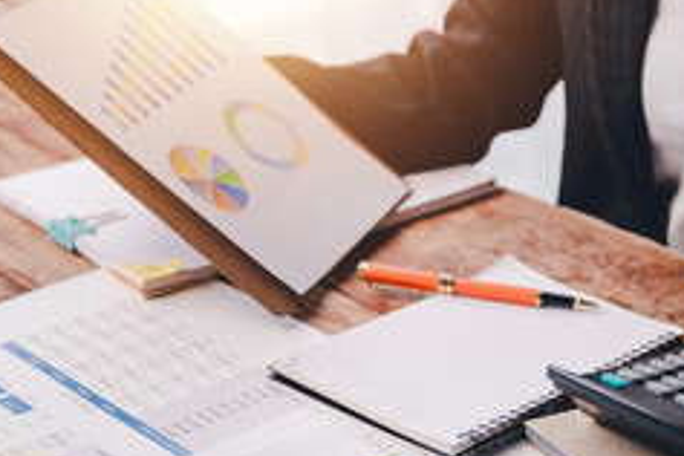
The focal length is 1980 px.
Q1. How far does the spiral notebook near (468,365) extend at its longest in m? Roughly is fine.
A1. 0.2 m

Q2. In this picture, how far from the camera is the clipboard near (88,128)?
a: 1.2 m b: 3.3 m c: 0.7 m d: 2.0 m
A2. a

